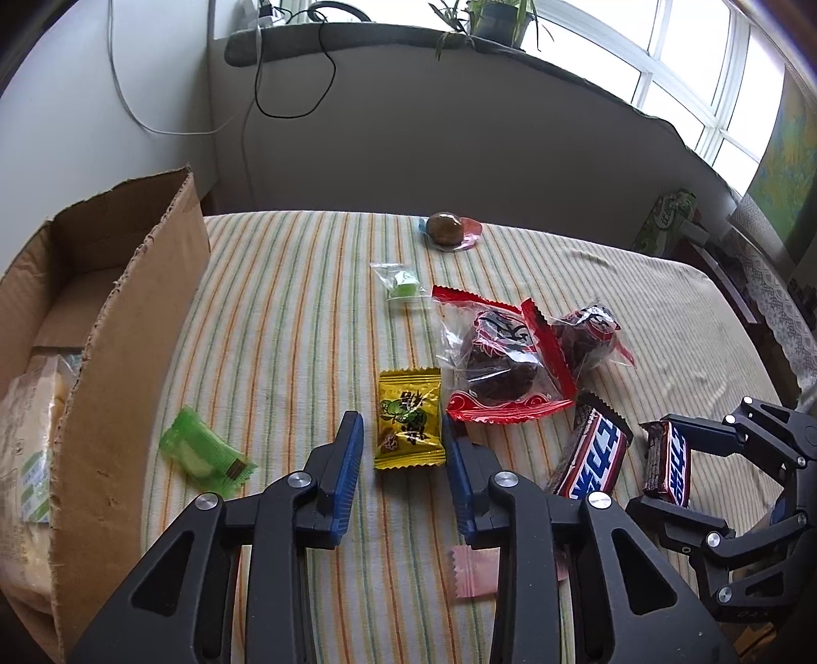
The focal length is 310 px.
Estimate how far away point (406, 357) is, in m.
0.151
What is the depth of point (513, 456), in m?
0.127
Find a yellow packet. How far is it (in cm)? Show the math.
Position in the image: (409, 439)
Edge pixels: (378, 420), (439, 416)
Size in the image = sqrt((439 - 378)^2 + (420 - 416)^2) = 61 px
True size ≈ 2.4 cm
Depth = focal length * true size / size in the image = 310 * 2.4 / 61 = 12.2 cm
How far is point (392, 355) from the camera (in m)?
0.151
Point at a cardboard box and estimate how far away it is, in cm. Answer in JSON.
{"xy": [151, 259], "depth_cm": 9.7}
